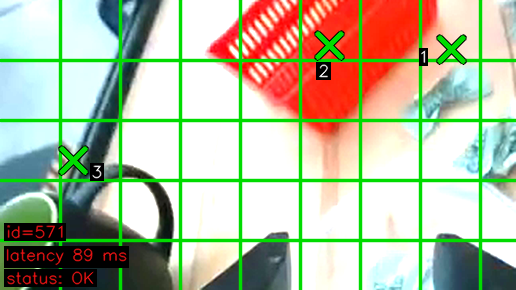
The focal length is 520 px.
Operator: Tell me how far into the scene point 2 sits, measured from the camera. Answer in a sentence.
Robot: Point 2 has a depth from the camera of 40.8 cm.
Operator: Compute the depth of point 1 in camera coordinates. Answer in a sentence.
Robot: The camera is separated from point 1 by 34.3 cm.
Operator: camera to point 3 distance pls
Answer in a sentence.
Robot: Point 3 is at a depth of 48.6 cm.
